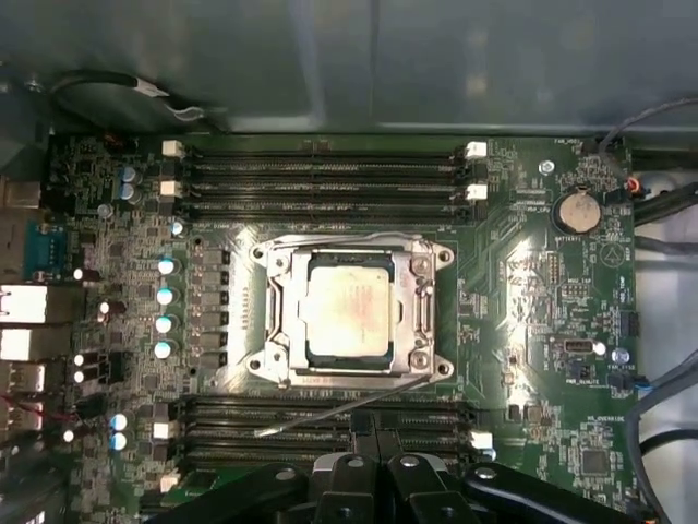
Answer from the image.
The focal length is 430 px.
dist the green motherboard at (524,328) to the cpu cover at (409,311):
0.06m
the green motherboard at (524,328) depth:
0.21m
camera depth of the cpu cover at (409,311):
0.21m
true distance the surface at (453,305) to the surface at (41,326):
0.20m
